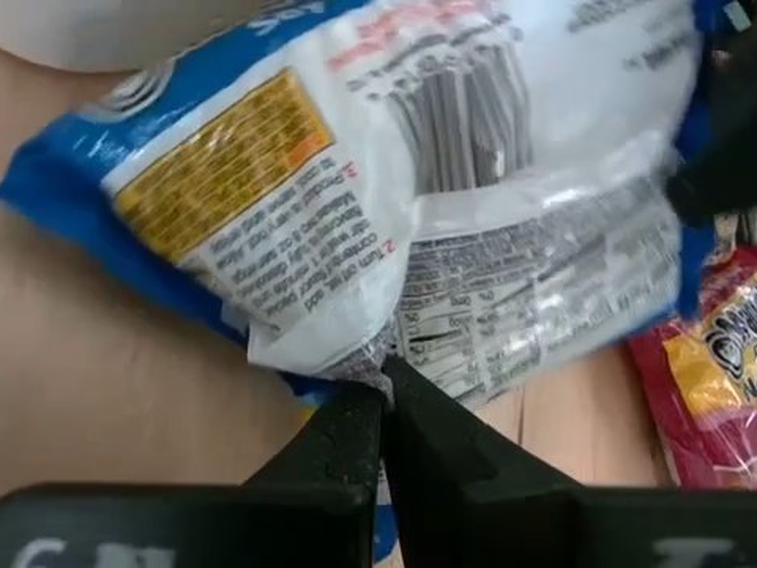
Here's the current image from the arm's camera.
Move the end effector until it points at the wrapper located at x=361, y=362 — how far in each direction, sideways and vertical? Use mm. Digits only. Use signs: + is right and up.
-4, +11
